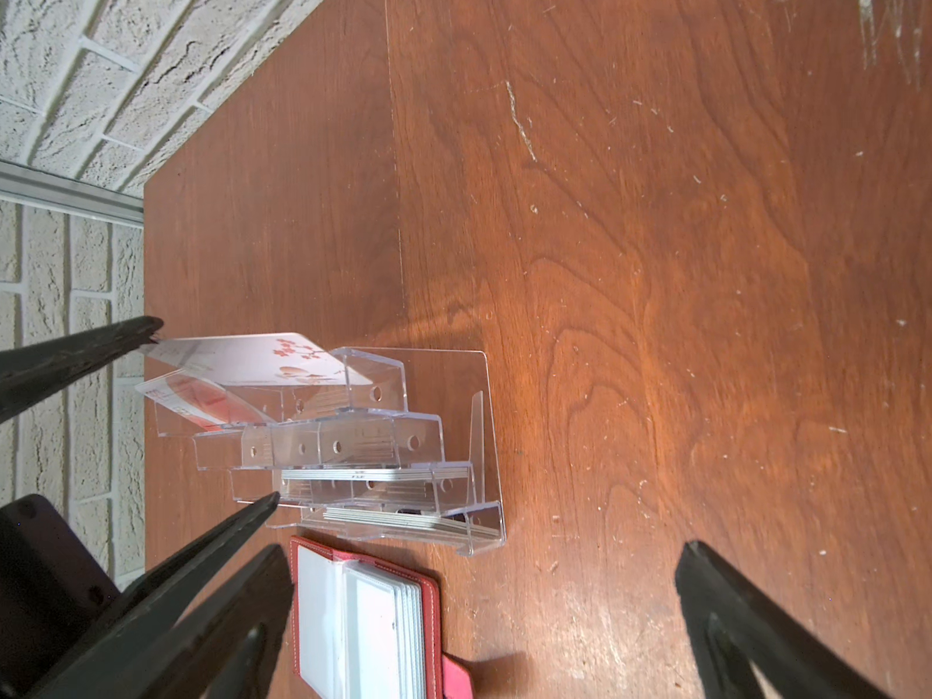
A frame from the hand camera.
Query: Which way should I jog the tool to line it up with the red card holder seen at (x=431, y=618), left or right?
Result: left
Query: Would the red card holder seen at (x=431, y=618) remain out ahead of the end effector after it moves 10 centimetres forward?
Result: no
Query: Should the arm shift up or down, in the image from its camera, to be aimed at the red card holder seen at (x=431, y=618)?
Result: down
